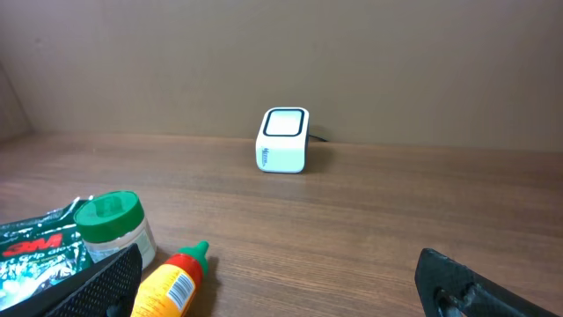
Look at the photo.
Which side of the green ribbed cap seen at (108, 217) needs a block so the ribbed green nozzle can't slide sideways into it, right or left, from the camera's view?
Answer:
right
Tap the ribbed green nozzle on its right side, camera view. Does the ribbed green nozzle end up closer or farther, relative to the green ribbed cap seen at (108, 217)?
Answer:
closer
